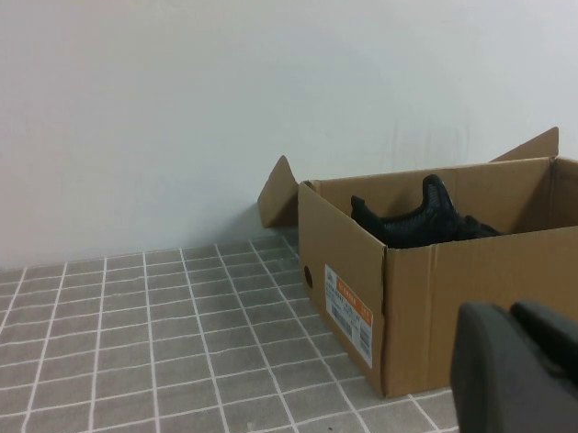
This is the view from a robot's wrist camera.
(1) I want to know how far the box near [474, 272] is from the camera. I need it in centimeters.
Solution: Its depth is about 42 centimeters.
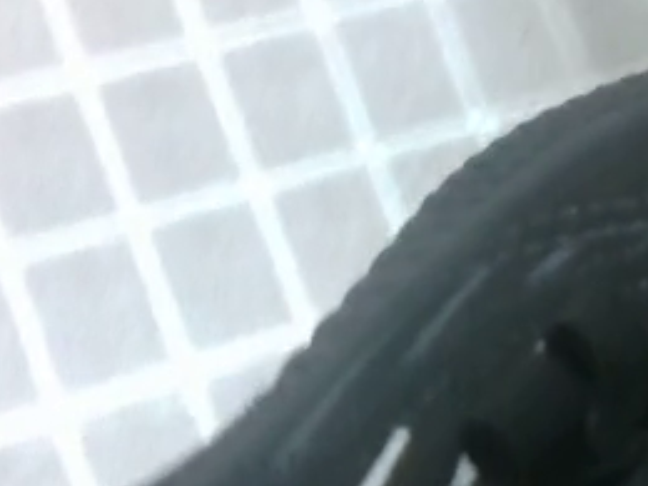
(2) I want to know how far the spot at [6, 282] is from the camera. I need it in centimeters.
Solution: Its depth is about 45 centimeters.
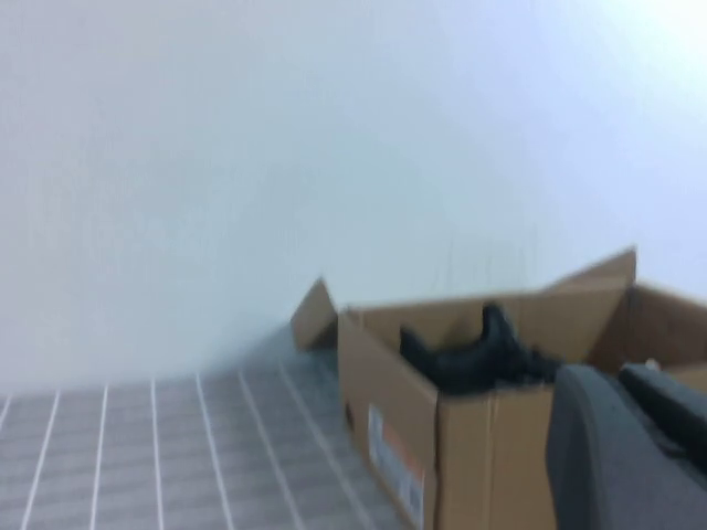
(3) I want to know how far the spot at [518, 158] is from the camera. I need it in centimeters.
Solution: Its depth is about 84 centimeters.
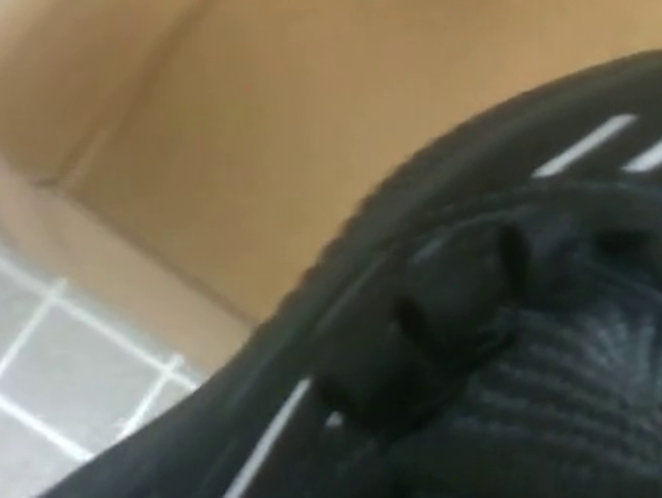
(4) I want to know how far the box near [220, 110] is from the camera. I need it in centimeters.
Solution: Its depth is about 41 centimeters.
